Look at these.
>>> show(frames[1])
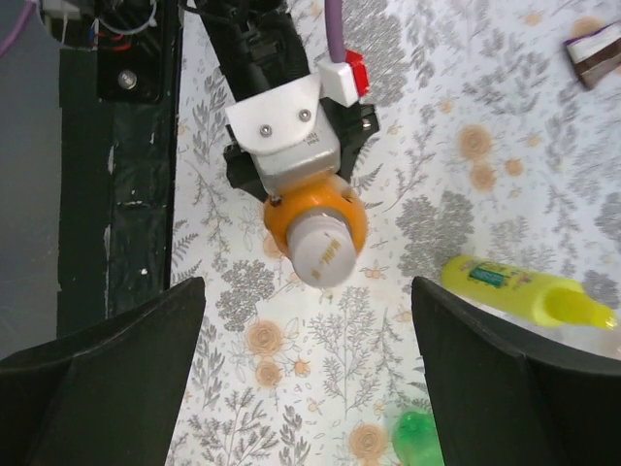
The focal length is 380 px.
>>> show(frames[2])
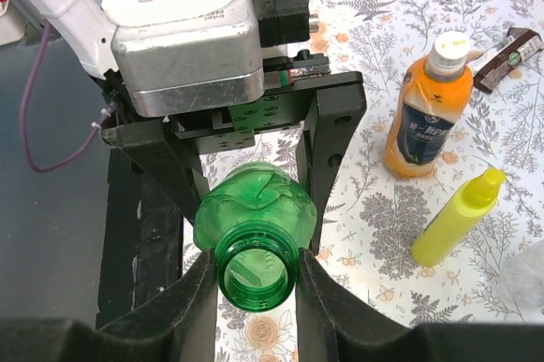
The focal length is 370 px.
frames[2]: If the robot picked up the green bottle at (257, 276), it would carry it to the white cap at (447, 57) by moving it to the right in the frame.
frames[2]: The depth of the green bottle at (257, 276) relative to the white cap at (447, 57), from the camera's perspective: closer.
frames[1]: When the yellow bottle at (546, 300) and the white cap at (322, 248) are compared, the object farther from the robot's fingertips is the yellow bottle.
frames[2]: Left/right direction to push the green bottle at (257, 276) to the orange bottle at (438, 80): right.
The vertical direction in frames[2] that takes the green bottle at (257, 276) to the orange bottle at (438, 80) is up.
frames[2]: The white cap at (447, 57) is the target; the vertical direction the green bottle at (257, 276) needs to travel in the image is up.
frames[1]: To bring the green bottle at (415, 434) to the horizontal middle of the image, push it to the left.
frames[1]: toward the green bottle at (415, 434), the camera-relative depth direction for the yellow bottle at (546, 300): farther
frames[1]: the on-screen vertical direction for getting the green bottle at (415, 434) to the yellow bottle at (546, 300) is up
